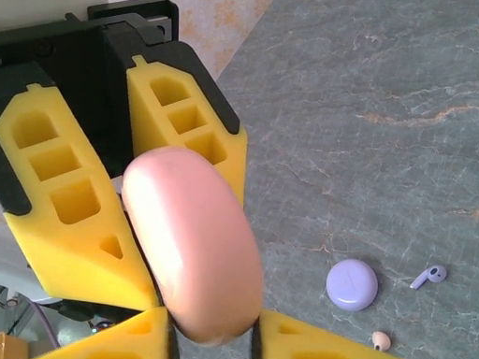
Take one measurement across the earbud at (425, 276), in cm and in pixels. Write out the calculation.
Actual size ≈ 2.6 cm
Opposite edges: (414, 280), (445, 271)
Size in the image = √((445 − 414)² + (280 − 271)²) = 32 px
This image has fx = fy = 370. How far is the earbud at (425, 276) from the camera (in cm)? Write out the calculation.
Distance = focal length × actual size ÷ size in the image = 370 × 2.6 ÷ 32 = 30.1 cm
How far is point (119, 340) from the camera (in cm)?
7.3
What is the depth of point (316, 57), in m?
0.542
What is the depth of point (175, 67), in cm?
11.7
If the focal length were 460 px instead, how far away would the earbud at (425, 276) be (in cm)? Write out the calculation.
Distance = focal length × actual size ÷ size in the image = 460 × 2.6 ÷ 32 = 37.4 cm
